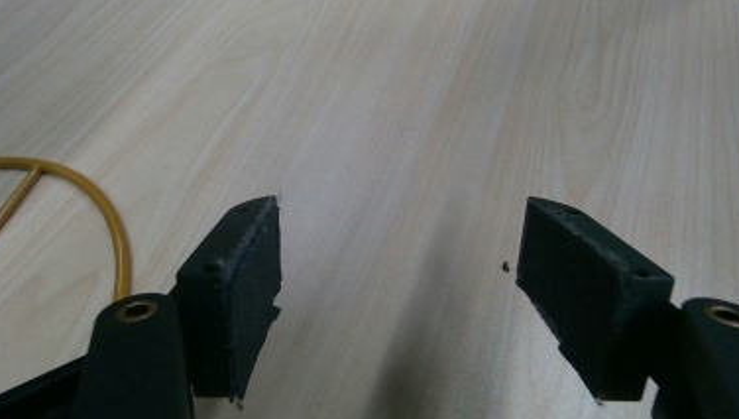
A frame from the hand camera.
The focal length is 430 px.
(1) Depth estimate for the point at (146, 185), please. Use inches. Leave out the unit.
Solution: 7.3
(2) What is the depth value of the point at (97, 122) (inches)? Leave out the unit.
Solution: 8.1
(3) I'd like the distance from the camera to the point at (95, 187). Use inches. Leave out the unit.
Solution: 7.2
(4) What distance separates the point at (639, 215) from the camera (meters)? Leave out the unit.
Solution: 0.170
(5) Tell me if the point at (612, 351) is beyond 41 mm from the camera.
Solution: Yes
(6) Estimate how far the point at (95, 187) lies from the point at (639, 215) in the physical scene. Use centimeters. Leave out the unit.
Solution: 22.7
